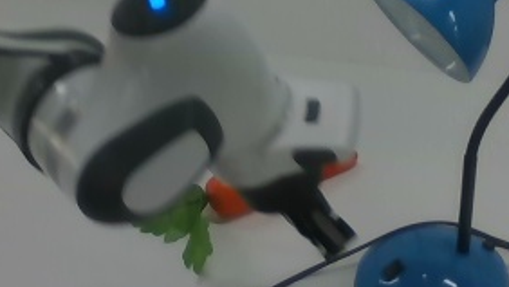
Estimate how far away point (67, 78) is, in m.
0.77
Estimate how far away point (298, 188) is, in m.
0.86
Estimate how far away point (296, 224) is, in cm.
91.0
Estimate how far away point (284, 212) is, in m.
0.87
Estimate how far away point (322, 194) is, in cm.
90.7
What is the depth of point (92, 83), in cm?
74.0
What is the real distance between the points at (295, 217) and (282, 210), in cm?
3.7
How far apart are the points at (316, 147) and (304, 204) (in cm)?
9.0
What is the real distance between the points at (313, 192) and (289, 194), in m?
0.02
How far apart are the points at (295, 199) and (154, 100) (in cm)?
18.6
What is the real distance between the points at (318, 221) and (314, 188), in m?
0.03
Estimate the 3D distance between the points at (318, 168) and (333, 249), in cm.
6.8
